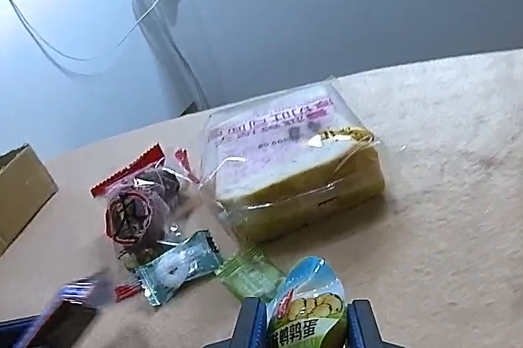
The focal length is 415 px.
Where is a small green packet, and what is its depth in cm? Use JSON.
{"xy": [251, 276], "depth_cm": 19.1}
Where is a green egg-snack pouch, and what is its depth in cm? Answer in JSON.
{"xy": [302, 333], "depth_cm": 10.5}
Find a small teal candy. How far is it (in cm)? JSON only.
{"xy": [176, 272], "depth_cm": 20.7}
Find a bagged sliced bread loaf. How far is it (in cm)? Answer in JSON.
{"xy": [298, 168], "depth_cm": 19.6}
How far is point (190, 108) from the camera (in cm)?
91.4
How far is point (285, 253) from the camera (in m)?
0.199
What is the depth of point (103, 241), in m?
0.280
